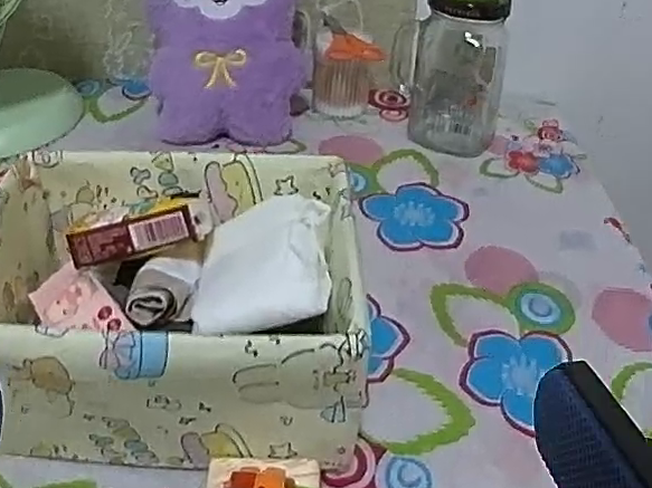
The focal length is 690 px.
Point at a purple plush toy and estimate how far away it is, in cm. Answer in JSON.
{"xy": [223, 36], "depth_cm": 58.5}
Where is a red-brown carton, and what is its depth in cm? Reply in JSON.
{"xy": [139, 237], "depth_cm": 36.1}
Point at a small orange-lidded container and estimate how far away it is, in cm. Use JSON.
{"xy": [346, 75], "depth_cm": 63.8}
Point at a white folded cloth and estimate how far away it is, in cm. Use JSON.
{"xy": [267, 271], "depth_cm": 34.1}
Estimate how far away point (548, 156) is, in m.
0.601
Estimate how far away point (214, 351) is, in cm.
27.3
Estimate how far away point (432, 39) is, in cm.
57.1
